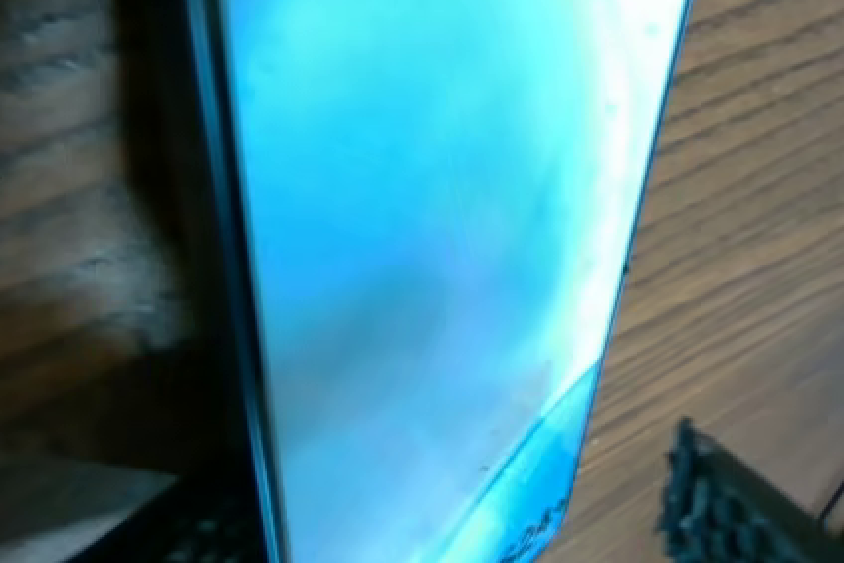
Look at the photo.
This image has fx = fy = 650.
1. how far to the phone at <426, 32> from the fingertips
2.5 in from the fingertips.
